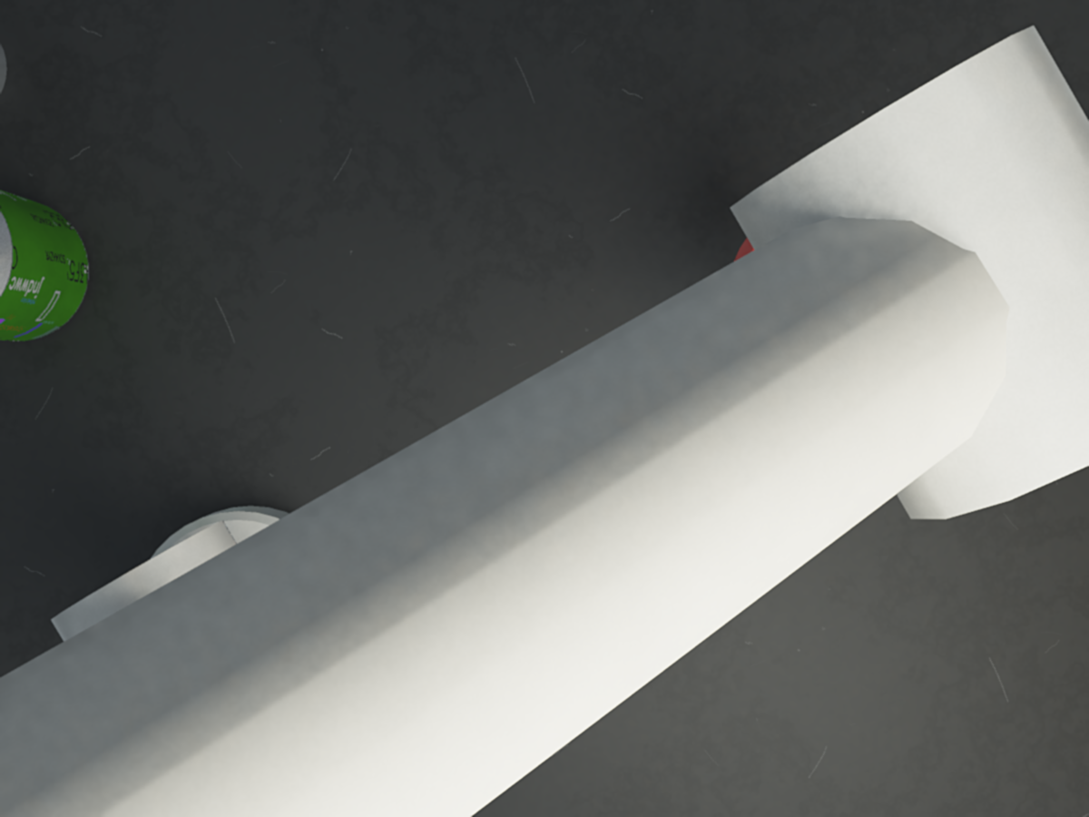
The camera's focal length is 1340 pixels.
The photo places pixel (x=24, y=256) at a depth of 62.0 centimeters.
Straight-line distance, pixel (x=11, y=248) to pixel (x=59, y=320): 9.6 centimeters.
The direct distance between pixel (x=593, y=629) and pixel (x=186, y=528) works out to 48.7 centimeters.
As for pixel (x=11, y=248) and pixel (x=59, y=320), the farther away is pixel (x=59, y=320).
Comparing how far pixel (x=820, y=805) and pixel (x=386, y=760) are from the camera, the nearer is pixel (x=386, y=760).
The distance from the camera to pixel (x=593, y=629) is 23.5 centimeters.
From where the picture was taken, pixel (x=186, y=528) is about 68.2 centimeters away.
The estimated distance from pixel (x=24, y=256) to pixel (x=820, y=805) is 49.0 centimeters.
